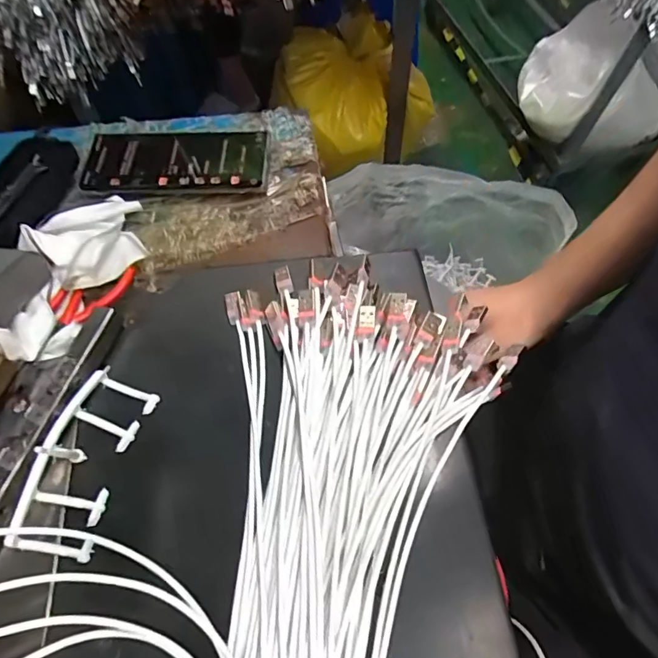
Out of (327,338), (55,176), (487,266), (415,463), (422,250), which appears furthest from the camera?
(422,250)

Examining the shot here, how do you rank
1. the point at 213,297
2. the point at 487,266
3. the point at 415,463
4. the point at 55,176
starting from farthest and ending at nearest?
the point at 487,266 > the point at 55,176 > the point at 213,297 > the point at 415,463

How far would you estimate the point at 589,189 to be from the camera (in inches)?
61.90

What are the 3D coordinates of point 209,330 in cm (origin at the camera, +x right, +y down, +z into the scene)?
(-9.0, 0.1, 36.6)

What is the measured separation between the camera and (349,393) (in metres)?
0.32

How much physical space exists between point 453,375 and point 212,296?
0.632 feet

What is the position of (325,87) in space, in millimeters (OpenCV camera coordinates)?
(-5, -483, 983)

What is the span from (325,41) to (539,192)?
0.54m

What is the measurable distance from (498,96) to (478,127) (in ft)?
0.71

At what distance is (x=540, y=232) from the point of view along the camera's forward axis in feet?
2.56

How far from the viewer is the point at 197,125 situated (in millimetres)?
475

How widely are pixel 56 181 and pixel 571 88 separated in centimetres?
132.3

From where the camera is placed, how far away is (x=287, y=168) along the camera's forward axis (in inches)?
17.42

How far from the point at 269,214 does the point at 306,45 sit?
719mm

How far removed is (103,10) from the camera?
0.61m

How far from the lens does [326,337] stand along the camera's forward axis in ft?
1.10

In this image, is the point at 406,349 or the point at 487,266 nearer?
the point at 406,349

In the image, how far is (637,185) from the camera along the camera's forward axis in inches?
16.07

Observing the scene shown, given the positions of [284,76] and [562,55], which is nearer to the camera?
[284,76]

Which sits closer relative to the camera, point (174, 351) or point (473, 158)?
point (174, 351)

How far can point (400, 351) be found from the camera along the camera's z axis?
13.03 inches

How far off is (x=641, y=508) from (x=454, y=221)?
0.66 metres

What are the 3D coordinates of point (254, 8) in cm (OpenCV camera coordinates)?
(-9.8, -42.6, 66.0)
